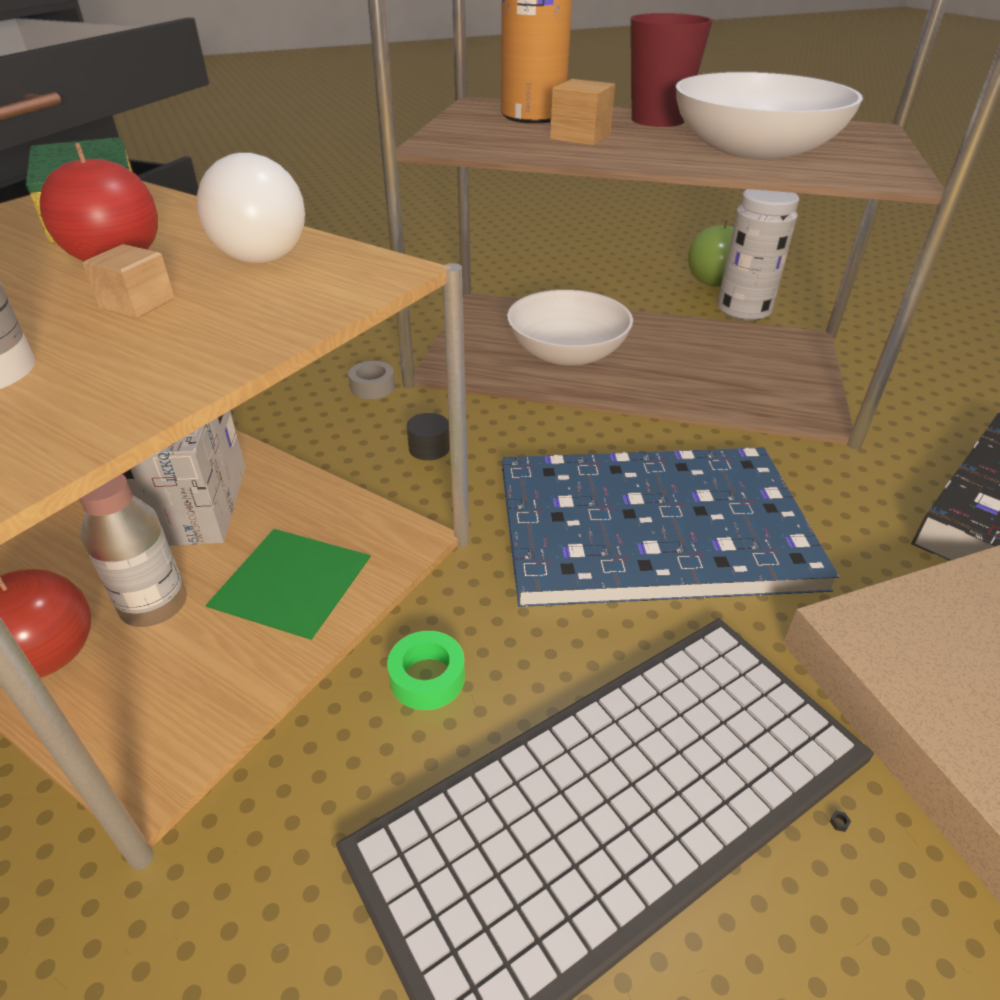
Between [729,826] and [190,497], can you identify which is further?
[190,497]

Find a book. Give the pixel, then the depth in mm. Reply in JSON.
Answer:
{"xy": [657, 528], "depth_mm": 603}

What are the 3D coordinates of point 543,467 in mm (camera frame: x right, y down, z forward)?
(39, -29, 664)

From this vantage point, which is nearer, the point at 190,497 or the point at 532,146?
the point at 190,497

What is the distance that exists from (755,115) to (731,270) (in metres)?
0.32

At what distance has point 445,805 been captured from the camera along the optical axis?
0.42 meters

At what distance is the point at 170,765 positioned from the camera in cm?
44.9

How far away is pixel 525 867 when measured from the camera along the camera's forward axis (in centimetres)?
39.5

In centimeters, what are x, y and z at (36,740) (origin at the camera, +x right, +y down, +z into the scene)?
(-29.1, 15.1, 46.1)

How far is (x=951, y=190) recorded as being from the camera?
1.842ft

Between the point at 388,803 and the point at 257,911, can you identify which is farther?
the point at 388,803

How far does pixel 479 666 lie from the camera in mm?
516

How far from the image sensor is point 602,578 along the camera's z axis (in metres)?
0.56

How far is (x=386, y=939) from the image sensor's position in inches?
14.60

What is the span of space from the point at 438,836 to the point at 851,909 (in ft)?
0.74

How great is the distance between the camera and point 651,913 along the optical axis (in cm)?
38.1

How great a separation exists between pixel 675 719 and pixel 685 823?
0.228 ft

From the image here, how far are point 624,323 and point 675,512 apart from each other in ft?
0.99
